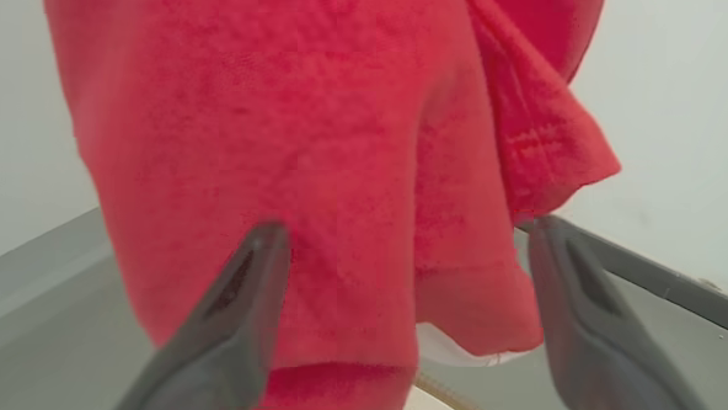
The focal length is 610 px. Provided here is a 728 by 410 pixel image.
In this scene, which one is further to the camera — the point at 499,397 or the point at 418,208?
the point at 499,397

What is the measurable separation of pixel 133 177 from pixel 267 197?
0.108 ft

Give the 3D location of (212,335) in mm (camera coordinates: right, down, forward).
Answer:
(-22, 19, 89)

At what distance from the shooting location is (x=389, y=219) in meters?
0.13

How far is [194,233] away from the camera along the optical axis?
0.14 m

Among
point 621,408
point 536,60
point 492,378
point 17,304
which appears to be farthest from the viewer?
point 17,304

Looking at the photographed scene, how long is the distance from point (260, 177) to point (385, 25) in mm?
42

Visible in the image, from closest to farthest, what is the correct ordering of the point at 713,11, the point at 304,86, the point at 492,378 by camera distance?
the point at 304,86 < the point at 713,11 < the point at 492,378

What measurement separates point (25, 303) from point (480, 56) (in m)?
0.84

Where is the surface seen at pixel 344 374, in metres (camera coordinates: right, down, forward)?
(-0.004, 0.041, 0.144)

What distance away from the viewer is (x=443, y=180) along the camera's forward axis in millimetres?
148

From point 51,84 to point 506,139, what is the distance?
718mm

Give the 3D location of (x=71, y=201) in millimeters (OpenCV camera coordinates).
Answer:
(-383, -4, 815)

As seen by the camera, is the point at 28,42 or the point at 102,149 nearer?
the point at 102,149

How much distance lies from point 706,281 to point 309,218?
0.77 m

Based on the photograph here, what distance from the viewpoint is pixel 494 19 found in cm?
15.5

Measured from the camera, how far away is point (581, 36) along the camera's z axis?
0.539ft

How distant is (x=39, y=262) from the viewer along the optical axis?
0.81m

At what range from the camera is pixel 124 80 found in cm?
13.8

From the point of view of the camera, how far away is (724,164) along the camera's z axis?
677 mm

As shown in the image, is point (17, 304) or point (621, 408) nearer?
point (621, 408)

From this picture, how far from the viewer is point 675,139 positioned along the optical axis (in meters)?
0.71

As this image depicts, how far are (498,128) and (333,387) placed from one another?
3.11 inches
